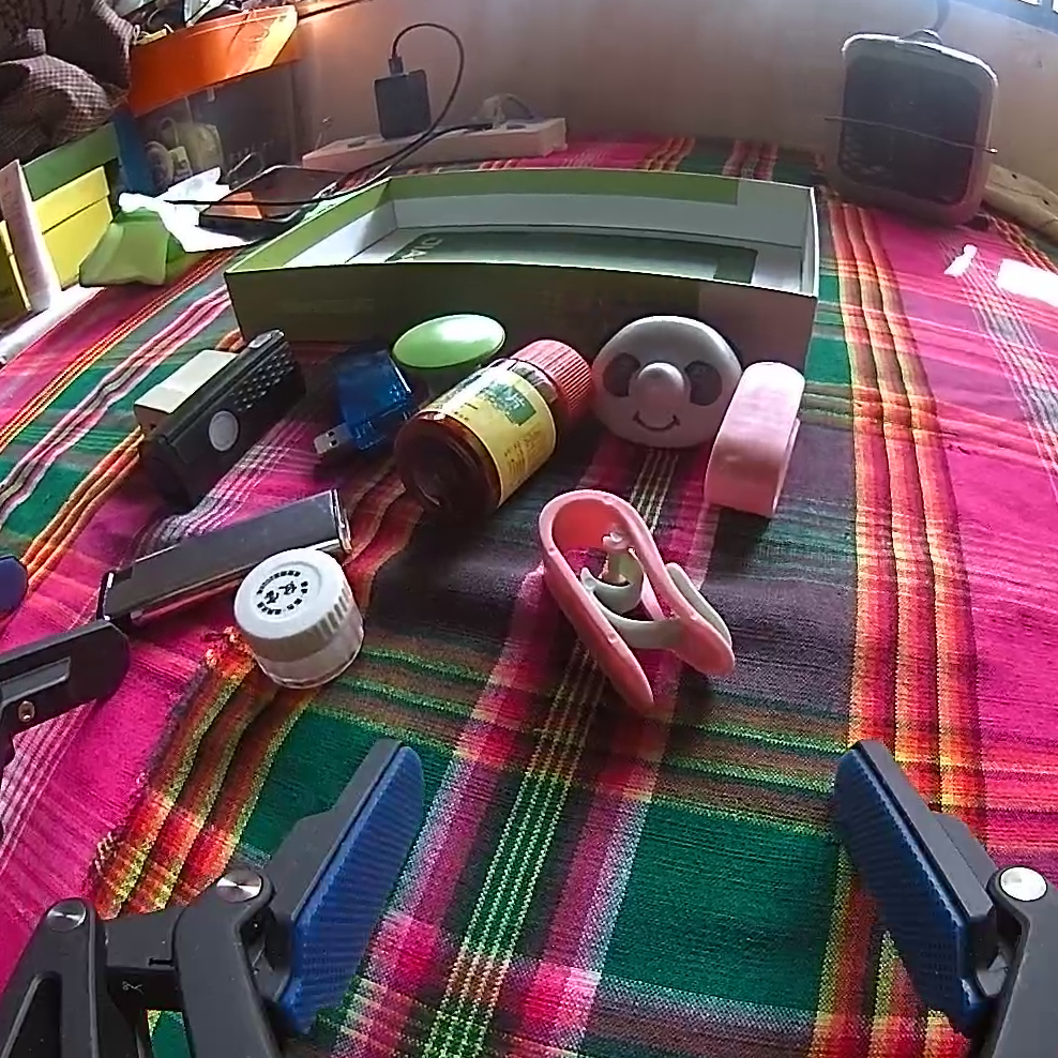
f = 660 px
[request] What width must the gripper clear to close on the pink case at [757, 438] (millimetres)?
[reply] 19 millimetres
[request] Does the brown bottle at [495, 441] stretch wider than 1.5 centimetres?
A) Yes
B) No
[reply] A) Yes
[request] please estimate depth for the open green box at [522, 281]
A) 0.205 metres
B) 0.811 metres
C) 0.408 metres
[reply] A) 0.205 metres
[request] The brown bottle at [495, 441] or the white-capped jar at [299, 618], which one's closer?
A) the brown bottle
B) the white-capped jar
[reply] B) the white-capped jar
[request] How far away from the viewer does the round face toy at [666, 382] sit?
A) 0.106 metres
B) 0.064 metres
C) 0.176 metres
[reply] C) 0.176 metres
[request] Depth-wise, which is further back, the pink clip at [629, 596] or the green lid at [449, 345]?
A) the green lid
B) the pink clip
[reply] A) the green lid
